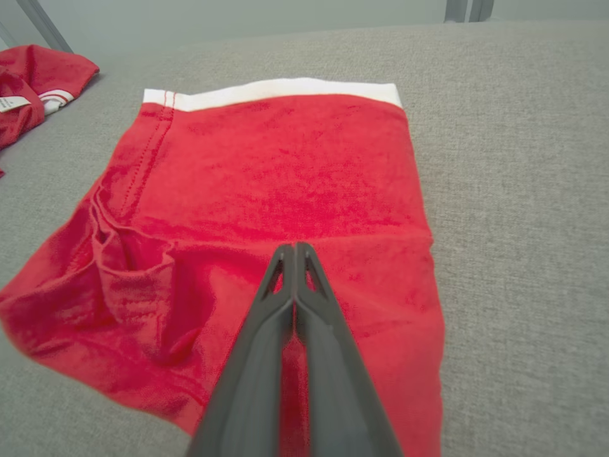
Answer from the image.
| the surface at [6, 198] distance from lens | 0.26 m |
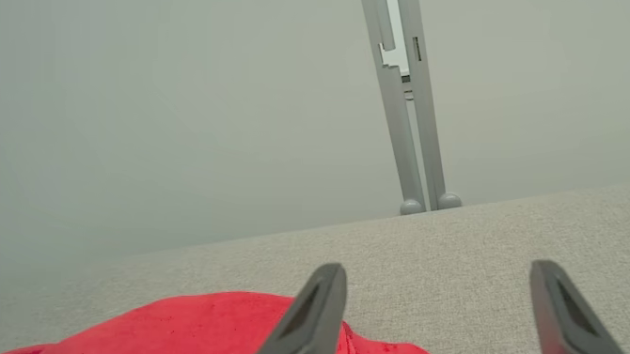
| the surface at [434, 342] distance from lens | 0.29 m |
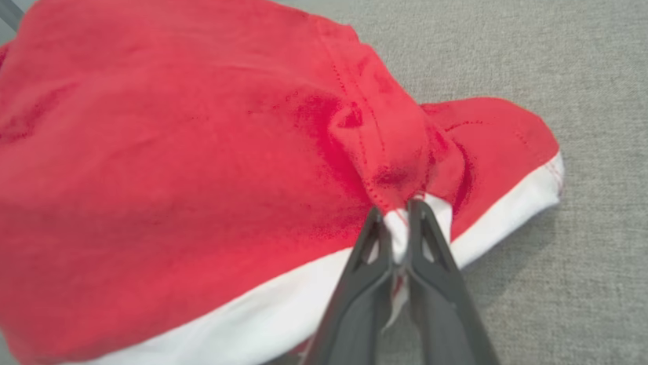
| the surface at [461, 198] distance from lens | 0.11 m |
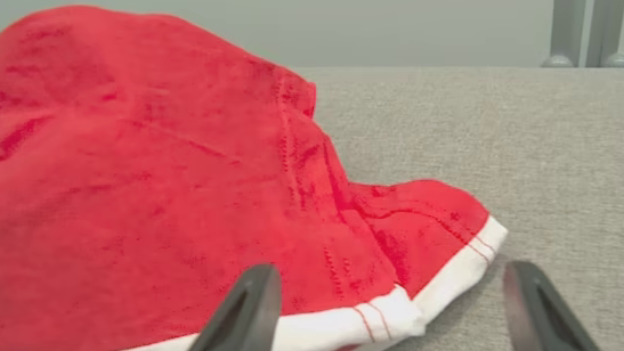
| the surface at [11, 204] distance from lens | 0.18 m |
